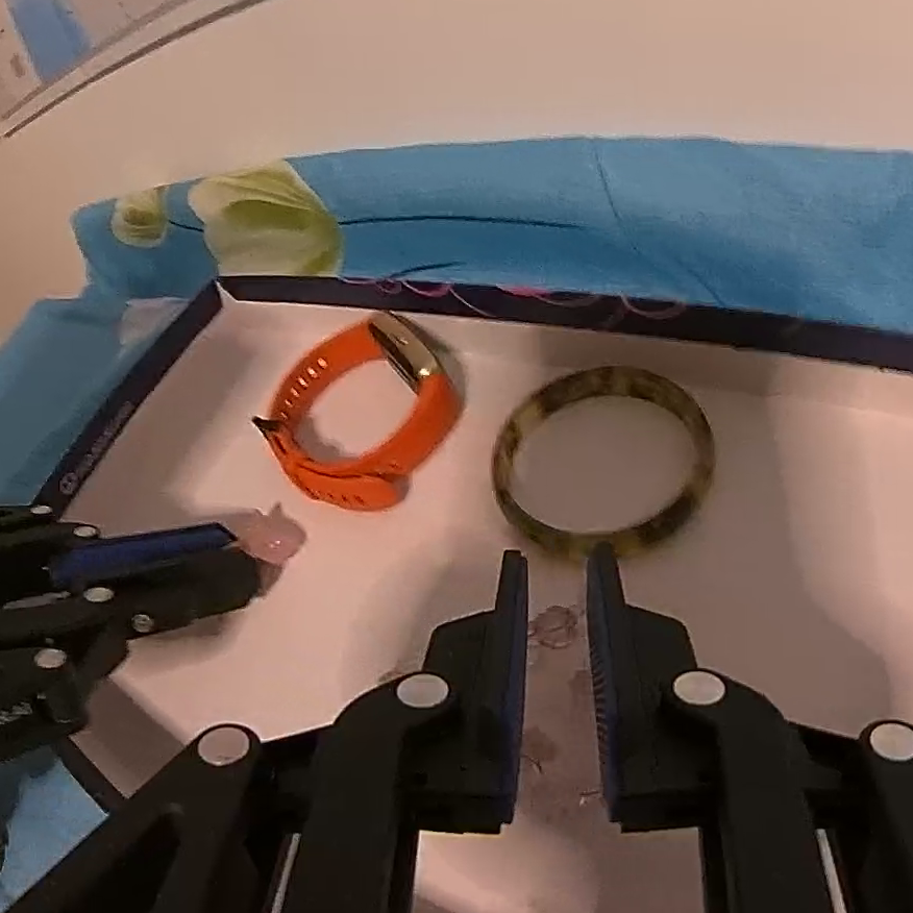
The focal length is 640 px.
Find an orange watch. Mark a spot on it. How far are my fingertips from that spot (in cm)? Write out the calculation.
Where the fingertips would meet: pixel (556, 587), depth ≈ 12.9 cm
Orange watch: pixel (375, 478), depth ≈ 17.7 cm
Forward = object depth - fingertip depth = 17.7 - 12.9 = 4.8 cm
Right of the fingertips ≈ -5.1 cm
Down from the fingertips ≈ -1.7 cm
Total distance = √(forward² + right² + down²) = √(4.8² + (-5.1)² + (-1.7)²) = 7.2 cm
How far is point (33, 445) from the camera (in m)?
0.261
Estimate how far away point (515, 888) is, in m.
0.110
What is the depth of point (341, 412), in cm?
21.6
